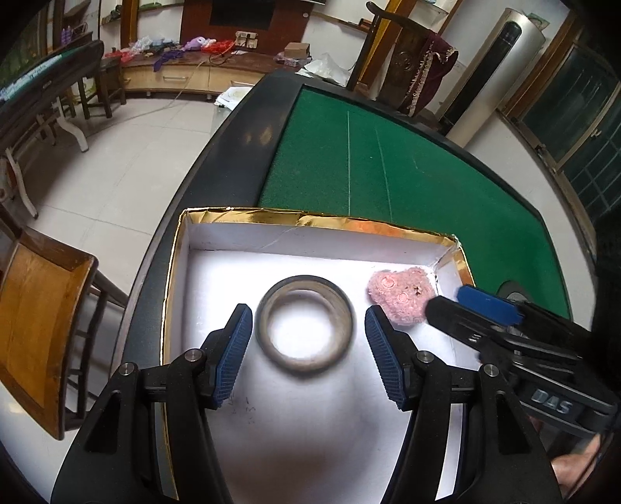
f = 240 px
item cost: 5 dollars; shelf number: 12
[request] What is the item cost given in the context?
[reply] 5 dollars
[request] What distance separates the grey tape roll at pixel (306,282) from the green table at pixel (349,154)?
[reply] 19.2 centimeters
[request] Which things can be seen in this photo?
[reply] A green-topped table, a white box with gold edges, a ring, a fuzzy pink object, a gripper and wooden chairs are in view.
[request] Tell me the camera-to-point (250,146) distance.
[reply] 22.3 centimeters
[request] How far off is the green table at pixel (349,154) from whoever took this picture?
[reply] 27.3 centimeters
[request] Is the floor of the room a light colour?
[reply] Yes, it is.
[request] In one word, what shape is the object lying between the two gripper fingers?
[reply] Ring
